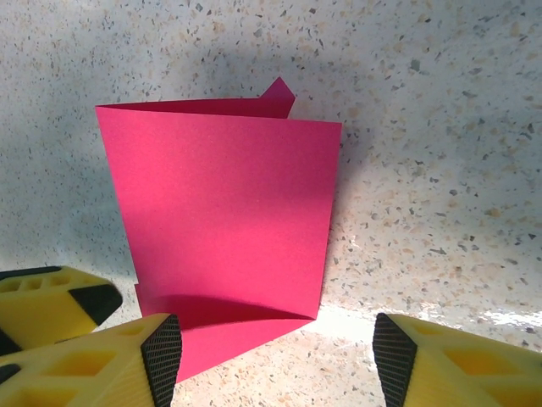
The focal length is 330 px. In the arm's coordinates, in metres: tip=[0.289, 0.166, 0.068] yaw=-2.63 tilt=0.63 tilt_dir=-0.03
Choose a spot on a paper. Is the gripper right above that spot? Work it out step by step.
Paper: at (224, 204)
Spot straight below the gripper: (351, 267)
Error right in the picture: about -0.043 m
Error up in the picture: about 0.029 m
Picture right, in the arm's axes = (cos(yaw), sin(yaw)) = (cos(-2.63), sin(-2.63)) = (-0.872, -0.490)
Picture up, in the arm's axes = (-sin(yaw), cos(yaw)) = (0.490, -0.872)
Move = error right * picture right + error up * picture up = -0.043 * (-0.872, -0.490) + 0.029 * (0.490, -0.872) = (0.052, -0.004) m
Goal = tip + move = (0.289, 0.166) + (0.052, -0.004) = (0.341, 0.162) m
Length of the move = sqrt(0.052^2 + (-0.004)^2) = 0.052 m
Lined up (within 0.02 m)? 0.052 >= 0.02, so no
